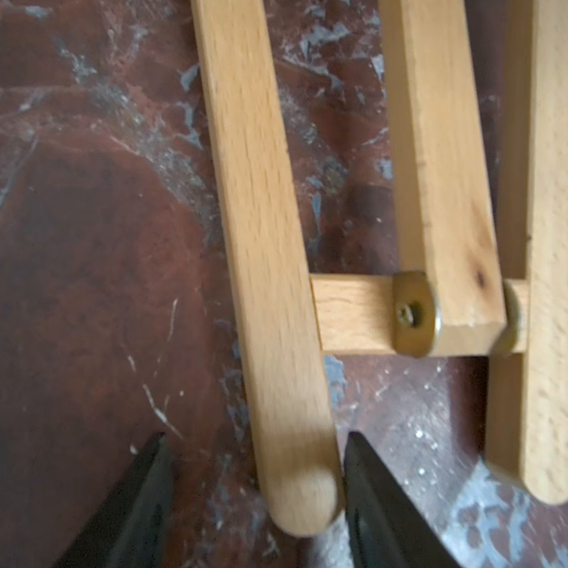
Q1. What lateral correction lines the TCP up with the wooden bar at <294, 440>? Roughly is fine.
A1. 1 centimetre right.

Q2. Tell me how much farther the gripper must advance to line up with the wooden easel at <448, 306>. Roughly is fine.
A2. 1 centimetre.

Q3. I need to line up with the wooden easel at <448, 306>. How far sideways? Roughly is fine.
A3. 5 centimetres right.

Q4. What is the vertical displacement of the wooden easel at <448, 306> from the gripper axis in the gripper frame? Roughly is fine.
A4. 3 centimetres up.

